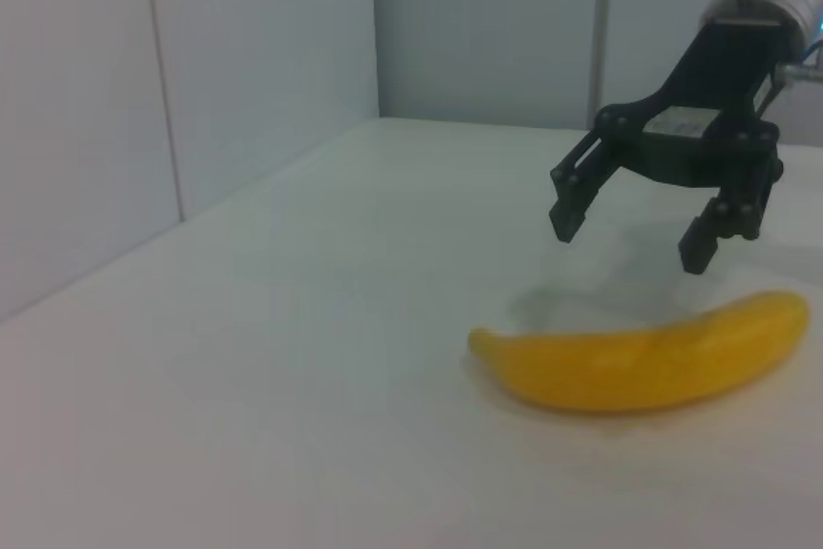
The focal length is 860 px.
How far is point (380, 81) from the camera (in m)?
0.941
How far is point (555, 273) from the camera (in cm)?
54.6
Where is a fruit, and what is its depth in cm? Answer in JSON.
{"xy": [643, 357], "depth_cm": 39.9}
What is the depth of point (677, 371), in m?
0.398
